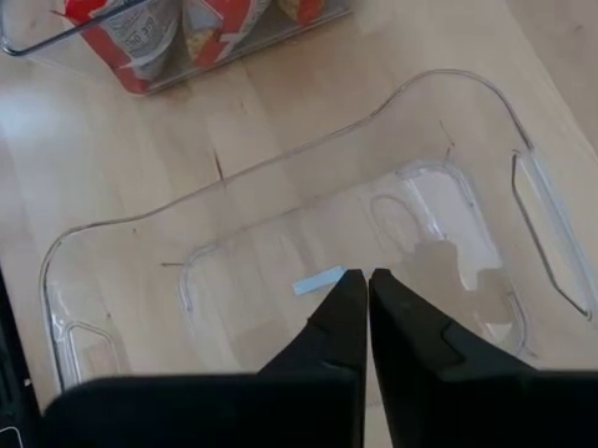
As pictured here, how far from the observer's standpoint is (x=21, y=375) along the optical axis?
371mm

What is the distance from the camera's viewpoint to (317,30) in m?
0.309

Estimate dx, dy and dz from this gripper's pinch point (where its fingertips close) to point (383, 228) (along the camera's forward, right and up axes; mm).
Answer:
(171, 39, 16)

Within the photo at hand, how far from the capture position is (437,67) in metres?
0.276

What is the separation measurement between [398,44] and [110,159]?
0.256 m

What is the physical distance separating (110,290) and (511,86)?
1.136 ft

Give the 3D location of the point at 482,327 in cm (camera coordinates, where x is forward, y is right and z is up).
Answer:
(25.2, 12.0, -6.8)

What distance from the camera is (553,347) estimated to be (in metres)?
0.237

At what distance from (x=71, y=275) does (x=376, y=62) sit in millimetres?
309

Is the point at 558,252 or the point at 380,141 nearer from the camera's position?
the point at 558,252

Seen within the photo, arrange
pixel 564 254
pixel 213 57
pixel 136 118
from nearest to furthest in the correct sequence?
pixel 564 254 < pixel 213 57 < pixel 136 118

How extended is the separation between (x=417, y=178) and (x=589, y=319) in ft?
0.457

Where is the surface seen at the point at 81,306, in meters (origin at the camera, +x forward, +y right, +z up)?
(0.356, -0.183, -0.070)

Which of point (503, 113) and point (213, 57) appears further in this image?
point (213, 57)

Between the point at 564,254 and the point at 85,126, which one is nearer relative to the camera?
the point at 564,254

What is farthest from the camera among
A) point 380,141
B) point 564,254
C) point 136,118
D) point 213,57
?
point 136,118

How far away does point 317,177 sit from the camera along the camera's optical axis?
0.298 metres

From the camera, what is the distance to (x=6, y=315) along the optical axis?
38.2cm

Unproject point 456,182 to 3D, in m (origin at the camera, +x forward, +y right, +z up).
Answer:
(0.266, 0.108, 0.029)

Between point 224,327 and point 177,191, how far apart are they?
0.381 feet

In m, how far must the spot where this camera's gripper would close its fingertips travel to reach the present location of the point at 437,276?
0.173

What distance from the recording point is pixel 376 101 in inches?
11.36

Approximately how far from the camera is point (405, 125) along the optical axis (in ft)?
0.920

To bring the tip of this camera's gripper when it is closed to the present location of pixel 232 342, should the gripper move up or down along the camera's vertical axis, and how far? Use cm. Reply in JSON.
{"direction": "down", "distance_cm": 7.1}

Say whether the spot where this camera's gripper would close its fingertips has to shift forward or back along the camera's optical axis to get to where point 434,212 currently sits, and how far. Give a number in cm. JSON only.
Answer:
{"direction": "forward", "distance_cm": 16.1}

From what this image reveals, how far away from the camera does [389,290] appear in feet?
0.291

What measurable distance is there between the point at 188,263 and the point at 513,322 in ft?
0.788
